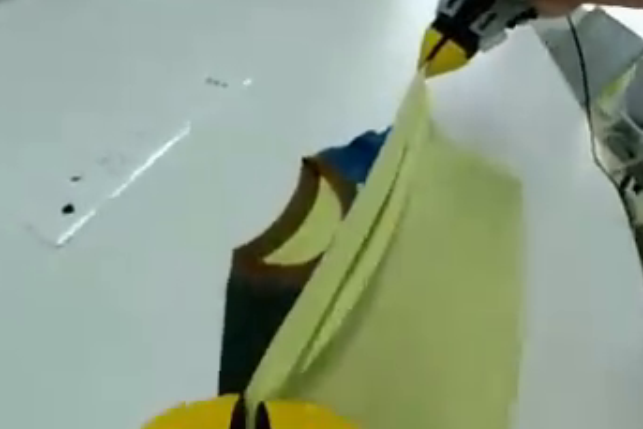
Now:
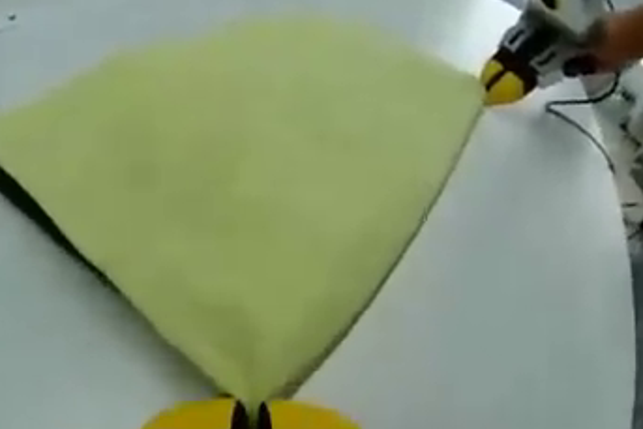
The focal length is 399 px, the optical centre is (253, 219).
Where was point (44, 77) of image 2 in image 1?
[211, 364]
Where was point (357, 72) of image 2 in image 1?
[481, 250]
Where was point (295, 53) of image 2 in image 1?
[431, 244]
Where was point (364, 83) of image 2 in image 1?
[492, 266]
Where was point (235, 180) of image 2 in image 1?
out of view
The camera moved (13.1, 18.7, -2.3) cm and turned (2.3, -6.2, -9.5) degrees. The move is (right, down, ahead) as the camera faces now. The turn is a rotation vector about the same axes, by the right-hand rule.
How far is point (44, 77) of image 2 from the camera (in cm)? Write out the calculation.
Same point in image 1: (211, 364)
Lens distortion: too large to triangulate
Depth by eye ≈ 23.7 cm
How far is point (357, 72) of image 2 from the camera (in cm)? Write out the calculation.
Same point in image 1: (481, 250)
Lens distortion: too large to triangulate
Depth by eye ≈ 29.2 cm
